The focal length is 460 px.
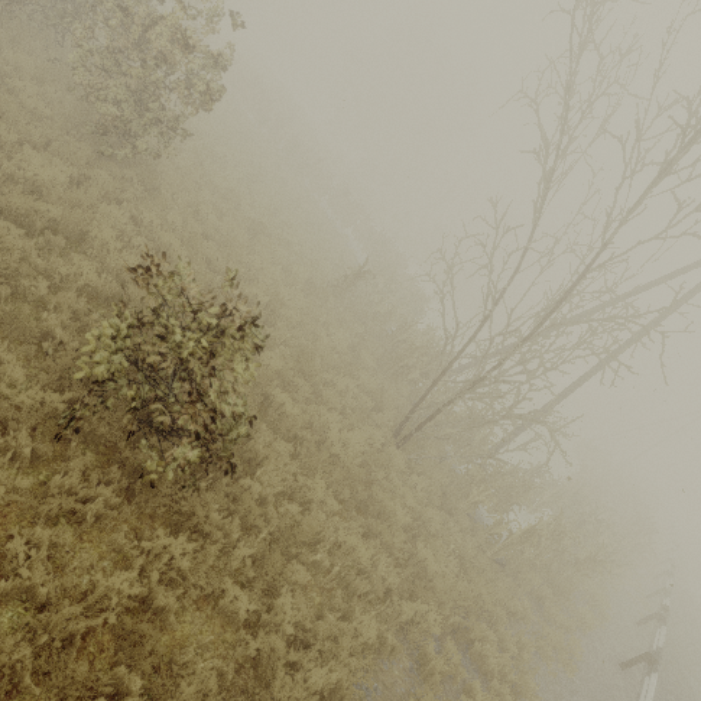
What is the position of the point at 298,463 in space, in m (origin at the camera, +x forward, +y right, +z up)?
(7.69, -0.88, -1.89)

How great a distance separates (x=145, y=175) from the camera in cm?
1077

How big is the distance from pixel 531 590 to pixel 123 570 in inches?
439

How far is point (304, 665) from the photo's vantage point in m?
5.34

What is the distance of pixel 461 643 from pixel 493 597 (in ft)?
4.07

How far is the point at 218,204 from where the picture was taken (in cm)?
1412

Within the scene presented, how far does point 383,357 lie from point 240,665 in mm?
11003

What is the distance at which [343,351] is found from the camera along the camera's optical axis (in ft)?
44.5

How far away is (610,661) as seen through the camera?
12789mm

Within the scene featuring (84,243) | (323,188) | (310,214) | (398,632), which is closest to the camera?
(398,632)

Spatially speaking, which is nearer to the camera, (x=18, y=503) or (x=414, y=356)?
(x=18, y=503)

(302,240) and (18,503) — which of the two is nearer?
(18,503)

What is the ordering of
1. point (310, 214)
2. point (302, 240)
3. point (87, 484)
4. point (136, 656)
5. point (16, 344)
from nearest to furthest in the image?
1. point (136, 656)
2. point (87, 484)
3. point (16, 344)
4. point (302, 240)
5. point (310, 214)

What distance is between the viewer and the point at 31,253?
21.9 feet

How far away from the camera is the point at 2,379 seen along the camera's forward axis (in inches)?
196

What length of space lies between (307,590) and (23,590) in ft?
11.8

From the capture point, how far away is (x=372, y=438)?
35.1 ft

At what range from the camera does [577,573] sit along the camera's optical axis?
43.9ft

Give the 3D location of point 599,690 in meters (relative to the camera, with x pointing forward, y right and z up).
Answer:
(11.04, 5.87, -8.05)

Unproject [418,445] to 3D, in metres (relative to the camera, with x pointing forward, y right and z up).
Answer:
(12.79, 1.85, -2.64)

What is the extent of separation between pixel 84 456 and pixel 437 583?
247 inches
